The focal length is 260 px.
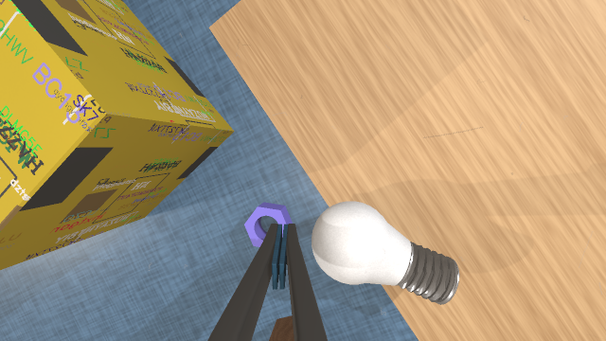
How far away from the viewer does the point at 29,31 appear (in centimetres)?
8.0

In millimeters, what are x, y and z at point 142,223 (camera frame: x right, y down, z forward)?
(-117, 38, 192)

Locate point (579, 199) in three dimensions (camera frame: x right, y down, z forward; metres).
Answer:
(0.157, 0.016, 0.149)

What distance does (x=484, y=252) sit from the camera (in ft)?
0.52

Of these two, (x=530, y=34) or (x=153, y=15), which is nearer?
(x=530, y=34)

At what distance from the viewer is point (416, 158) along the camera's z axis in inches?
6.30

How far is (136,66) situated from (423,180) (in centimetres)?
16.4

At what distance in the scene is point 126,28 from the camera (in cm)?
14.5

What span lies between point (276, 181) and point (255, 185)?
0.01 metres

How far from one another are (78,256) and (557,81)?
339 mm

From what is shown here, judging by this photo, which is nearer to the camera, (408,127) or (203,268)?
(408,127)

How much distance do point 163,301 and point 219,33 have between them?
19.4 cm

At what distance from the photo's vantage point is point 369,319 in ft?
0.57

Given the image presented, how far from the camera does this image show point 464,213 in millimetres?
159

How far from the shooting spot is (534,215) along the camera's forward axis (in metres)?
0.15

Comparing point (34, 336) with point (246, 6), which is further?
point (34, 336)

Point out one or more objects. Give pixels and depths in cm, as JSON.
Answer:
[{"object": "box", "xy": [89, 123], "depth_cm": 8.0}, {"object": "nut", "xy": [257, 224], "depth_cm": 17.1}, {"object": "bulb", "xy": [379, 254], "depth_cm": 12.8}]

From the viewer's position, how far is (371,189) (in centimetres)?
16.6
